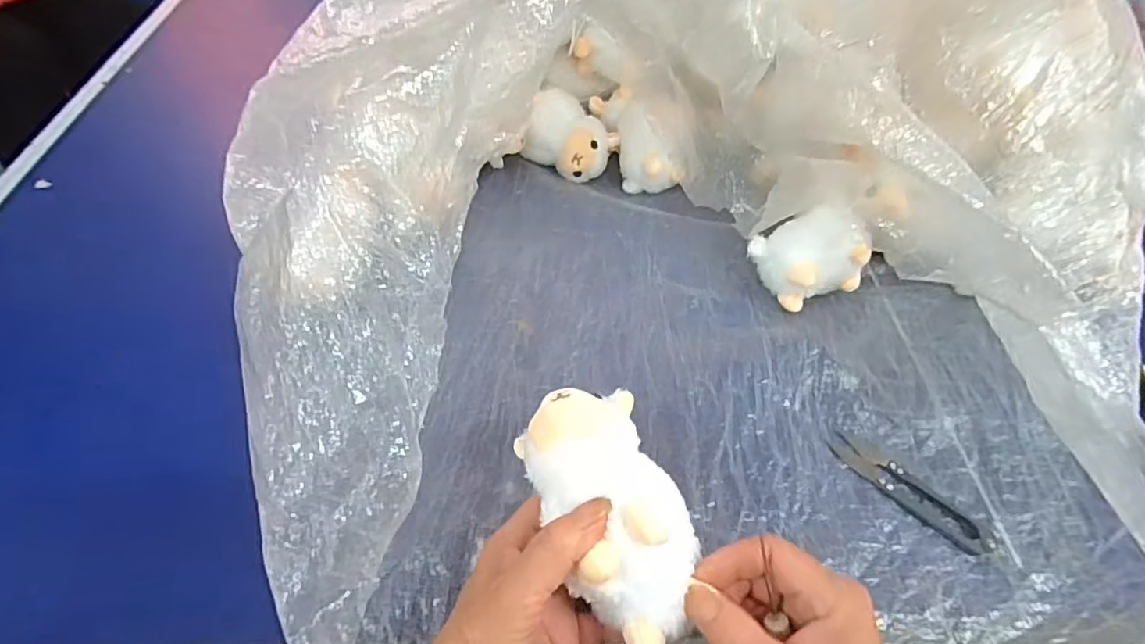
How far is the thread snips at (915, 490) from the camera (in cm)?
36.8
